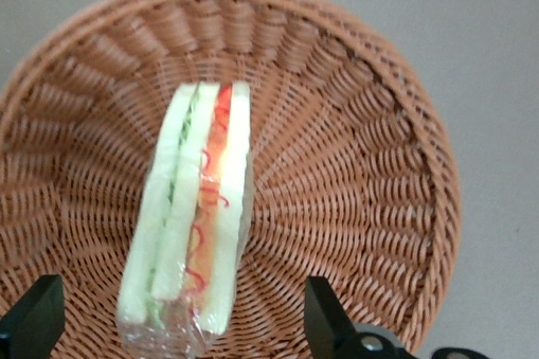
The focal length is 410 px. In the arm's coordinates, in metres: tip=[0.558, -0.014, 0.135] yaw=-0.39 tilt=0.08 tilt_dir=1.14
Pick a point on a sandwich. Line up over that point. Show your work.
Sandwich: at (191, 214)
Going straight down, the gripper lands at: (189, 267)
Gap right in the picture ≈ 0.000 m
Gap up in the picture ≈ 0.019 m
Picture right, in the arm's axes = (cos(yaw), sin(yaw)) = (cos(-0.39), sin(-0.39)) = (0.925, -0.380)
Picture up, in the arm's axes = (-sin(yaw), cos(yaw)) = (0.380, 0.925)
Move = gap right · picture right + gap up · picture up = 0.000 · (0.925, -0.380) + 0.019 · (0.380, 0.925) = (0.007, 0.018) m
New position = tip + move = (0.558, -0.014) + (0.007, 0.018) = (0.565, 0.004) m
Distance to move = √(0.007² + 0.018²) = 0.019 m
Lined up already (within 0.02 m)? 0.019 < 0.02, so yes
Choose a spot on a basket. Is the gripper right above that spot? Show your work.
Basket: at (358, 157)
Going straight down, the gripper lands at: (189, 267)
Gap right in the picture ≈ 0.110 m
Gap up in the picture ≈ 0.035 m
Picture right, in the arm's axes = (cos(yaw), sin(yaw)) = (cos(-0.39), sin(-0.39)) = (0.925, -0.380)
Picture up, in the arm's axes = (-sin(yaw), cos(yaw)) = (0.380, 0.925)
Move = gap right · picture right + gap up · picture up = 0.110 · (0.925, -0.380) + 0.035 · (0.380, 0.925) = (0.115, -0.009) m
New position = tip + move = (0.558, -0.014) + (0.115, -0.009) = (0.673, -0.023) m
Distance to move = √(0.115² + (-0.009)²) = 0.115 m
Lined up (within 0.02 m)? 0.115 ≥ 0.02, so no
